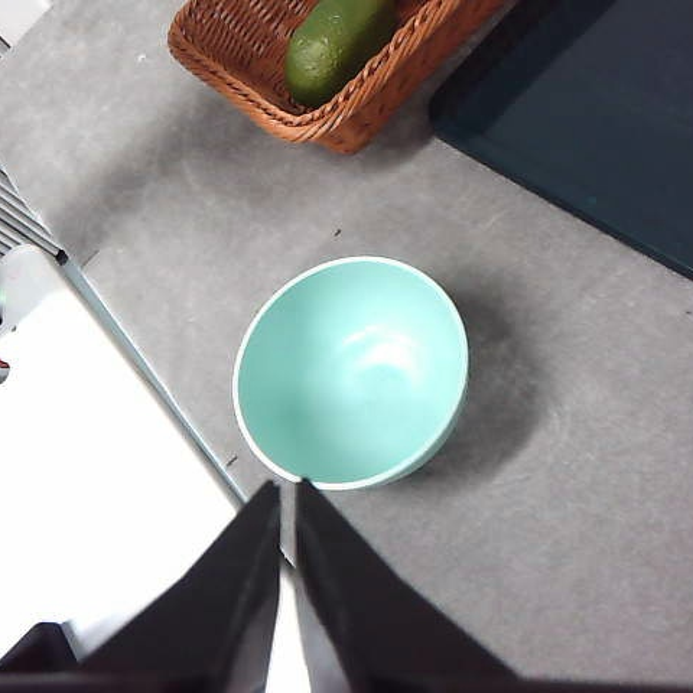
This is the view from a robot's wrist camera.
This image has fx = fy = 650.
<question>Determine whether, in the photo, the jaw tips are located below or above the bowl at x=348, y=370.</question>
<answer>below</answer>
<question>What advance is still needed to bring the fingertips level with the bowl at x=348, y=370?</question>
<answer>0.236 m</answer>
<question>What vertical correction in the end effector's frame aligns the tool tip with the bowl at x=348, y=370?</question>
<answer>down: 0.076 m</answer>
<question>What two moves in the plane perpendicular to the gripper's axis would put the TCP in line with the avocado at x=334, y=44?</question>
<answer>right: 0.030 m, up: 0.099 m</answer>
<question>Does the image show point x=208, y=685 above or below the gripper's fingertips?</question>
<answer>below</answer>
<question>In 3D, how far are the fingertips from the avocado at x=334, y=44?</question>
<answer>0.345 m</answer>
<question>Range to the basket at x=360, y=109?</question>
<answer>0.376 m</answer>
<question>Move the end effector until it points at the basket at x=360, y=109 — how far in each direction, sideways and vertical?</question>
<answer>right: 0.043 m, up: 0.063 m</answer>
